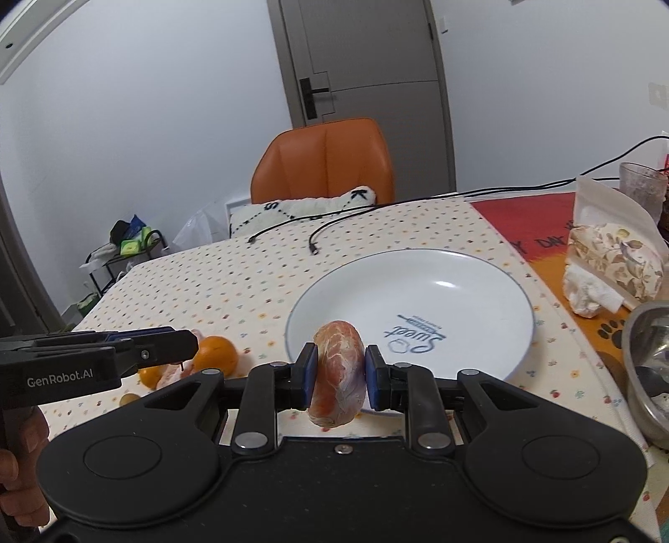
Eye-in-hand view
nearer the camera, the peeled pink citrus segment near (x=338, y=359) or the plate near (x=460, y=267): peeled pink citrus segment
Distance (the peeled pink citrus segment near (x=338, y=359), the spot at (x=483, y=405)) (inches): 2.7
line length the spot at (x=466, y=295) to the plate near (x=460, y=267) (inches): 1.2
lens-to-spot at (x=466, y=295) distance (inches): 11.3
